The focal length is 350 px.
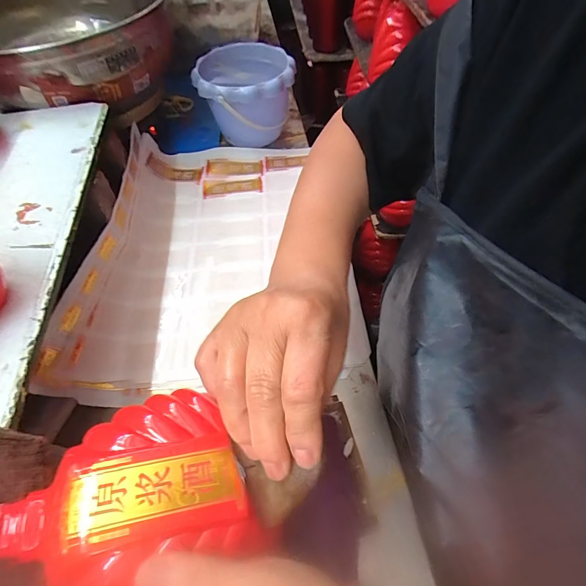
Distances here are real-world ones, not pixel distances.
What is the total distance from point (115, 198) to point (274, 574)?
41.7cm

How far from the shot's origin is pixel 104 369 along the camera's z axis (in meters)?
0.378

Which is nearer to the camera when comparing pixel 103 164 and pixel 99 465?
pixel 99 465

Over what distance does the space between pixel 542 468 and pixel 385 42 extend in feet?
2.206

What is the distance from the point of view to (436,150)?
0.777 feet

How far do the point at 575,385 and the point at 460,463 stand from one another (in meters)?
0.082

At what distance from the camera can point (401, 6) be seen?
57.4cm

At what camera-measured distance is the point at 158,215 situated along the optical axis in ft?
1.691

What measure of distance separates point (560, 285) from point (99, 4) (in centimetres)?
84.4

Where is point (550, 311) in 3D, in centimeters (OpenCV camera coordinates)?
(13.0, 0.9, 17.8)

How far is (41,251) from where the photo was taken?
320mm

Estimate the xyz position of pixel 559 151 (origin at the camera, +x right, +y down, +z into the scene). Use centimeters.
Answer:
(13.7, -7.3, 18.2)

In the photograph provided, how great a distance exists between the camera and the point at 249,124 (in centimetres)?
56.6

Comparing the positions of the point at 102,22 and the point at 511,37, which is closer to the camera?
the point at 511,37

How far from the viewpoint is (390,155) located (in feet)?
0.983

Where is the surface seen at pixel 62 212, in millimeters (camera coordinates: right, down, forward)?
(-226, -79, 345)

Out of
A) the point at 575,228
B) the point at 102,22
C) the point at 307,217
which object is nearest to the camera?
the point at 575,228

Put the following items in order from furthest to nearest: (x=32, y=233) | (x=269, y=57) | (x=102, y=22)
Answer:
(x=102, y=22)
(x=269, y=57)
(x=32, y=233)

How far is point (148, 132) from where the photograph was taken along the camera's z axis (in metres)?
0.574

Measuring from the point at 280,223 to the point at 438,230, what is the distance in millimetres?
301

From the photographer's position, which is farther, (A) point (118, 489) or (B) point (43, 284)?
(B) point (43, 284)

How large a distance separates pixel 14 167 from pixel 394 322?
43.1cm

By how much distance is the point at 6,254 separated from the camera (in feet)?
1.049
